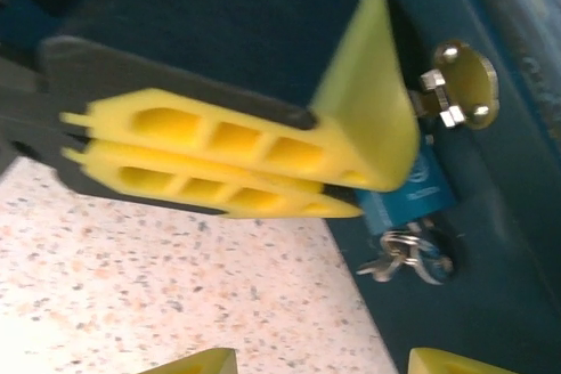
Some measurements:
Compare the brass latch knob at x=460, y=80 and the small blue padlock at x=412, y=200: which one is farther from the gripper's fingertips? Answer: the brass latch knob
Relative to the gripper, is the dark blue box at x=543, y=154 on the left side? Answer: no
Taking the dark blue box at x=543, y=154 as the starting point, is the brass latch knob at x=460, y=80 up or down in the frame? Answer: up
gripper goes 40 mm forward, fingertips past the dark blue box at x=543, y=154? Answer: yes
